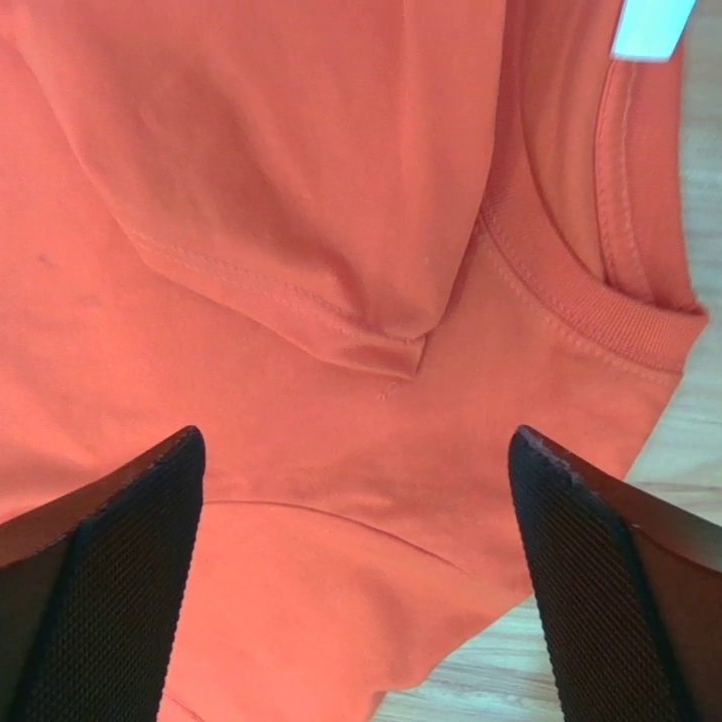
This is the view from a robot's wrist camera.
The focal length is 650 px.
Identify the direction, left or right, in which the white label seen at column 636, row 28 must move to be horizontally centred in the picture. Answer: left
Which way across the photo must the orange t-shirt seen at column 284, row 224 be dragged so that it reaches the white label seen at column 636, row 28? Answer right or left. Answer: right
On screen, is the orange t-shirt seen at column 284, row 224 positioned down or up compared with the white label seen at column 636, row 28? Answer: down
